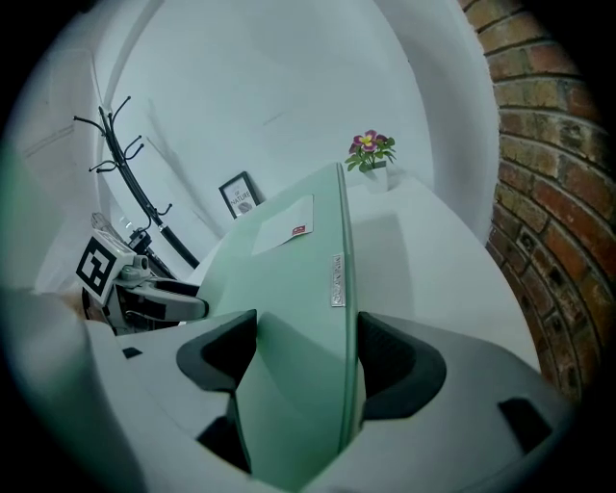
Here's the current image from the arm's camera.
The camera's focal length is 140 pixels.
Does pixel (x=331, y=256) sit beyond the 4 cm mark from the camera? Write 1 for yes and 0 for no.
1

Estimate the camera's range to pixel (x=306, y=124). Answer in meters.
The depth is 0.379 m.

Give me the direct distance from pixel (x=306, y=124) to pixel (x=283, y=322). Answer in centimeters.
The distance is about 50.9 cm.

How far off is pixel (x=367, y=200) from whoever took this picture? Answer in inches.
The depth is 13.7 in.

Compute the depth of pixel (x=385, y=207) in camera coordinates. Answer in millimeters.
The depth is 294 mm.

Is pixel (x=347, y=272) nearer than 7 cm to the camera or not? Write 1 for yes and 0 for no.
0

